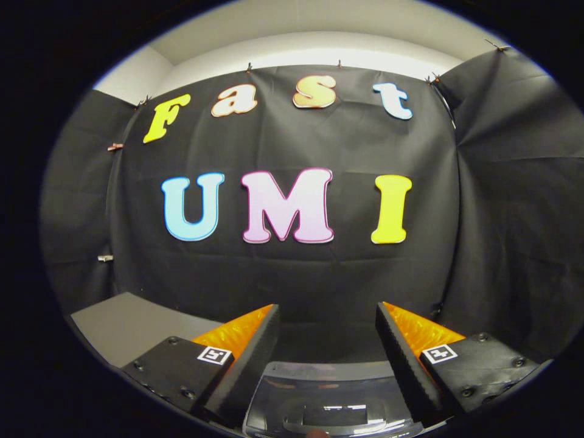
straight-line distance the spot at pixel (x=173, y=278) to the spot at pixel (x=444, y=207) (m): 1.301
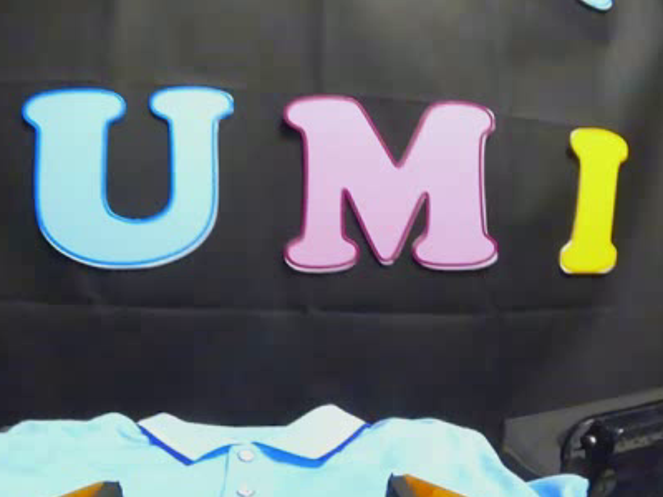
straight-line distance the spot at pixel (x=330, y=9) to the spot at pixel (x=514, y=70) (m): 0.357
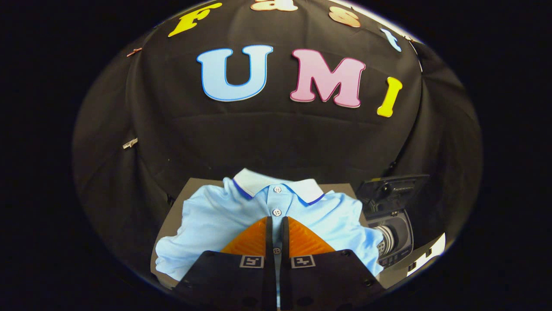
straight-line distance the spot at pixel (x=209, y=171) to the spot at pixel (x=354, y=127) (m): 0.868
